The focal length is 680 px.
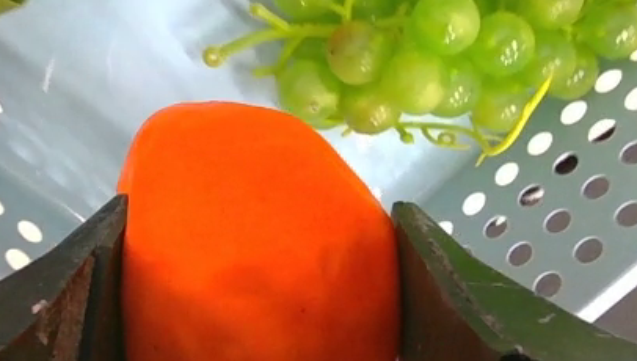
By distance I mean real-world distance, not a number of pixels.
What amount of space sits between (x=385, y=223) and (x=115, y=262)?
5.0cm

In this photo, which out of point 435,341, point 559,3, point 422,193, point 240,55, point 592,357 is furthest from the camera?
point 422,193

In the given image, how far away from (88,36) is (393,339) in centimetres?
13.8

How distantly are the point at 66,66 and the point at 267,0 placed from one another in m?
0.067

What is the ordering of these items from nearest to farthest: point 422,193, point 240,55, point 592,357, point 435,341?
1. point 592,357
2. point 435,341
3. point 240,55
4. point 422,193

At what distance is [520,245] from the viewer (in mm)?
213

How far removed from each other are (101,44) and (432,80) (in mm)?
103

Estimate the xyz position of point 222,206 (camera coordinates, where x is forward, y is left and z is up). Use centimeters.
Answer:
(11.5, 1.7, -0.4)

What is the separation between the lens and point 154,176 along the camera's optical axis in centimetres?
12.2

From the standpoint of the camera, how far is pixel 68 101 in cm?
21.3

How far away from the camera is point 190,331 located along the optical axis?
109 millimetres

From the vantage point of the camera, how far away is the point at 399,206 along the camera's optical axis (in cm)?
14.1

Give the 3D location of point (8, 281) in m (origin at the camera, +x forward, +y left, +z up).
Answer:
(0.096, 0.045, -0.015)

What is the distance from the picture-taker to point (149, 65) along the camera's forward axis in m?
0.213

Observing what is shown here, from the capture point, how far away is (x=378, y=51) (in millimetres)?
188

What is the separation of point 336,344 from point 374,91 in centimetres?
9.3

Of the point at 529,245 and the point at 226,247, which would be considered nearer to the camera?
the point at 226,247

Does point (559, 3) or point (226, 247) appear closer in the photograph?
point (226, 247)

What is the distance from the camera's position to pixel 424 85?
0.183 m

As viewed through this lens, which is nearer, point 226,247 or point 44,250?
point 226,247

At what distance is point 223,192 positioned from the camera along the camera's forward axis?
11.7cm

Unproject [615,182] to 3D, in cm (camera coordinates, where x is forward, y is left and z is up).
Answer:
(20.0, -8.4, 0.0)

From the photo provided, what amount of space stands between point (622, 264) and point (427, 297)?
9.7cm
